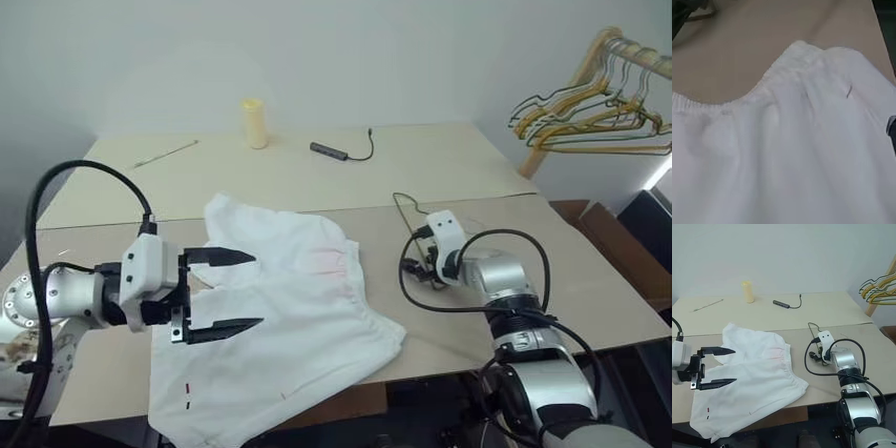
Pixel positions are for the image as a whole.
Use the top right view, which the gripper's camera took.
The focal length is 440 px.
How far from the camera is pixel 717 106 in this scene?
328mm

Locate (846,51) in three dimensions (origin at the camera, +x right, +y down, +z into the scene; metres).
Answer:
(0.045, -0.045, 0.343)

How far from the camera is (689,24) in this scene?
420 millimetres

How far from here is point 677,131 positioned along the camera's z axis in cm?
31.4

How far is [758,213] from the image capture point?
0.868 ft

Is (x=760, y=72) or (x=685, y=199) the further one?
(x=760, y=72)

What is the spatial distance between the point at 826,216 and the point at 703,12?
0.25m

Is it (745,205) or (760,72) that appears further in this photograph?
(760,72)

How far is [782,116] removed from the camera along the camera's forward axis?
1.029 ft

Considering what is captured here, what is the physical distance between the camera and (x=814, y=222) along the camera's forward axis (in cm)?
25.7

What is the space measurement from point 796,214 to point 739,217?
34mm

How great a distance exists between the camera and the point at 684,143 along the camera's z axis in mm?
305

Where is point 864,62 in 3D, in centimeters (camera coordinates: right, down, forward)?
(5.6, -3.6, 33.2)

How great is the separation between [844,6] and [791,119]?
0.14 m

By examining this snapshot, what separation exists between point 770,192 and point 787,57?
0.12 meters

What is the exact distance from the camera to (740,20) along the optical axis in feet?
1.34
